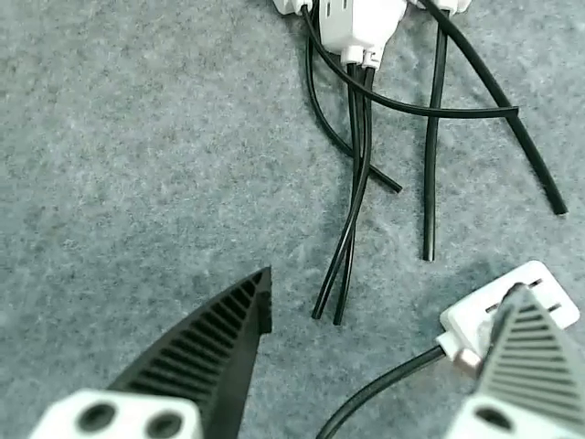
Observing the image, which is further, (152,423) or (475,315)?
(475,315)

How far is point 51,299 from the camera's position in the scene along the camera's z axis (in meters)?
0.203

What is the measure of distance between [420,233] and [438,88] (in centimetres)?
7.2

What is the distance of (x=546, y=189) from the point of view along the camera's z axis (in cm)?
19.9

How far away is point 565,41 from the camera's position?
214mm

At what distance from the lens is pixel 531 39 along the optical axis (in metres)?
0.215

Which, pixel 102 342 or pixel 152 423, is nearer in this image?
pixel 152 423

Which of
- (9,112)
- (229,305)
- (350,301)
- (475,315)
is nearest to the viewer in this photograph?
(229,305)

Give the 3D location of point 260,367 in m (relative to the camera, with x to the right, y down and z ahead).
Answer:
(-0.015, 0.068, 0.192)

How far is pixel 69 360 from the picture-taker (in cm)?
19.7

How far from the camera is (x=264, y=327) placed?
0.121 metres

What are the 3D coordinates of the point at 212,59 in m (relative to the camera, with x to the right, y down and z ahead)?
(-0.043, -0.086, 0.223)

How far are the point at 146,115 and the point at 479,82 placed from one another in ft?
0.568

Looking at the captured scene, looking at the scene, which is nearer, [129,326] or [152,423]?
[152,423]

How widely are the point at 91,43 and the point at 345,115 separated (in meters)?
0.146

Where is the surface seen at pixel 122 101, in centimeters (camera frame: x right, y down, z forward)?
(-9.0, -6.3, 22.1)

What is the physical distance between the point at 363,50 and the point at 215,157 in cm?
9.3

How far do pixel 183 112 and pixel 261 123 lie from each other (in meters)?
0.042

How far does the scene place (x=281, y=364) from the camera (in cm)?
19.2

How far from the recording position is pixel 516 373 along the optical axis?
7.6 centimetres

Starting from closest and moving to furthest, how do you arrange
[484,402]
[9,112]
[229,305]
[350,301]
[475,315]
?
[484,402]
[229,305]
[475,315]
[350,301]
[9,112]

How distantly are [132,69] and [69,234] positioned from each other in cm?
9.3

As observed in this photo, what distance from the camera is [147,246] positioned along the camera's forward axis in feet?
0.673
